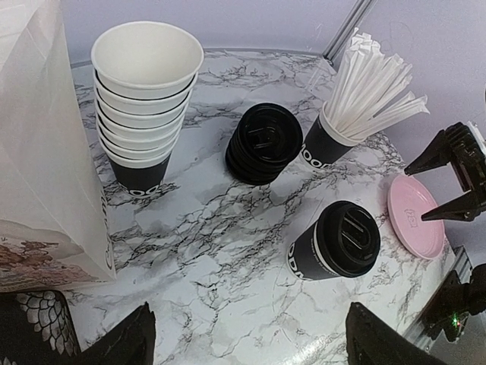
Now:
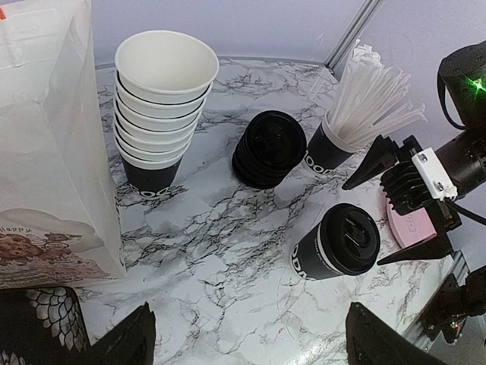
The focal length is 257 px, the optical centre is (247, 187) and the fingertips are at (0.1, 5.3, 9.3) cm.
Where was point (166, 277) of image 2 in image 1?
[157, 279]
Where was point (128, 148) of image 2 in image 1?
[112, 147]
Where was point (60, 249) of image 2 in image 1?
[40, 256]
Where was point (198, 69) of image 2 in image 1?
[180, 61]
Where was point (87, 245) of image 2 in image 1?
[67, 252]
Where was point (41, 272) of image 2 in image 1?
[28, 277]
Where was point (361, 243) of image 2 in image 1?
[360, 243]
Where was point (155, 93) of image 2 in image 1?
[134, 89]
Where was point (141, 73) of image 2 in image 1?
[119, 68]
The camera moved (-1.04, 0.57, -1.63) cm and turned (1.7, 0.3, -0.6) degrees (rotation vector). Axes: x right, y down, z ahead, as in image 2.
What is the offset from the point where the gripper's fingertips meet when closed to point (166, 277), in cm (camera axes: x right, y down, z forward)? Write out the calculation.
Same point in image 1: (157, 279)
Lens distortion: too large to triangulate
Estimated depth ≈ 29.8 cm
Right of the camera ≈ -10.2 cm
Down from the camera ≈ 11.3 cm
Offset = (right, down, depth) - fingertips = (-10.2, 11.3, 29.8) - (0.1, 5.3, 9.3) = (-10.3, 6.0, 20.5) cm
Between the fingers? no
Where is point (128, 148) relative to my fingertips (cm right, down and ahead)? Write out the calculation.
Same point in image 1: (112, 147)
Lens distortion: too large to triangulate
Estimated depth ≈ 23.1 cm
Right of the camera ≈ -11.7 cm
Down from the camera ≈ -3.8 cm
Offset = (right, down, depth) - fingertips = (-11.7, -3.8, 23.1) - (0.1, 5.3, 9.3) = (-11.8, -9.1, 13.8) cm
Between the fingers? no
